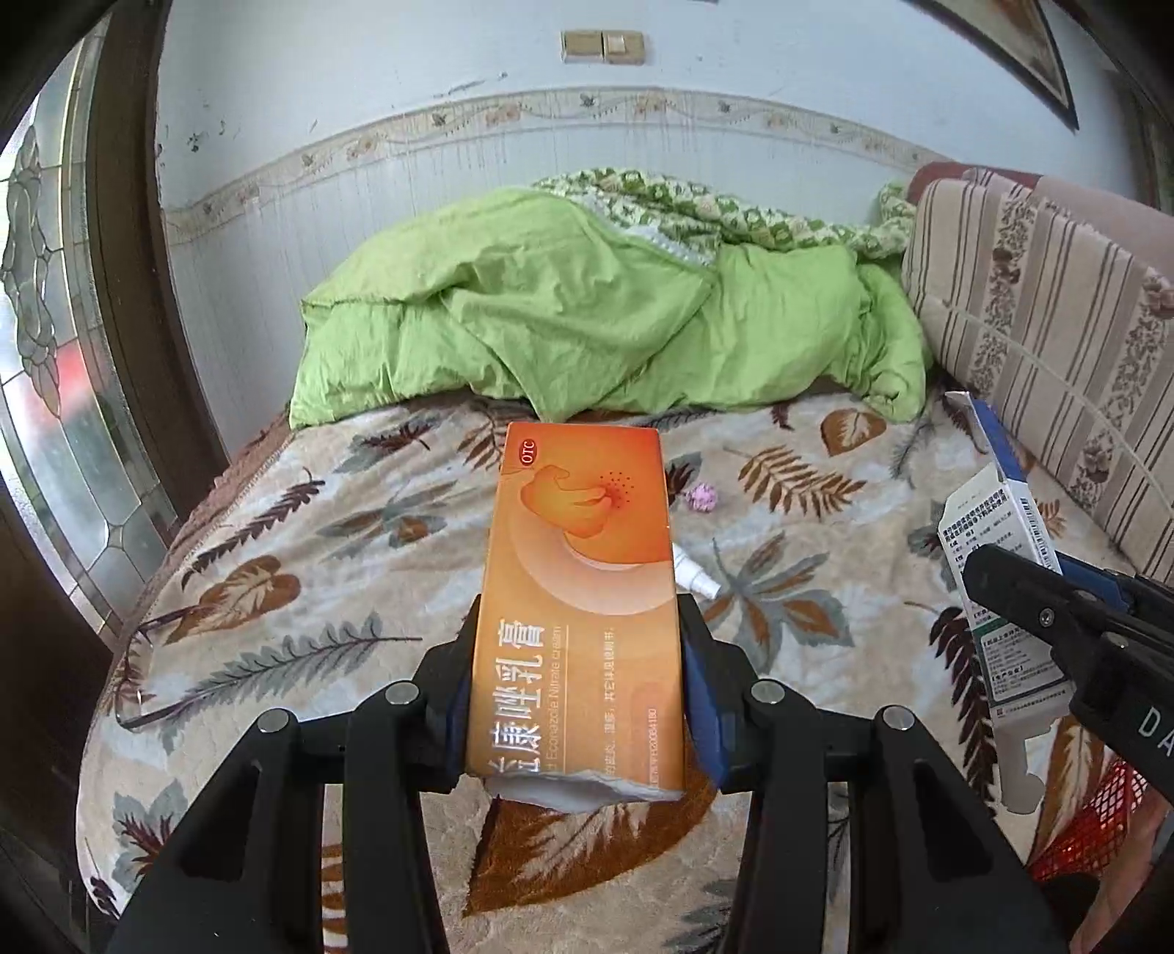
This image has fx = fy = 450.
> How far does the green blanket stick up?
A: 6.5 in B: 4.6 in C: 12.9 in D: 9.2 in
C: 12.9 in
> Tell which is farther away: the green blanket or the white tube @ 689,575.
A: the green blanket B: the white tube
A: the green blanket
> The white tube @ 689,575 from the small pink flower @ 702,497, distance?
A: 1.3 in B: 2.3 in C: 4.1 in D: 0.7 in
C: 4.1 in
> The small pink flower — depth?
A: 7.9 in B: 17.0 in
B: 17.0 in
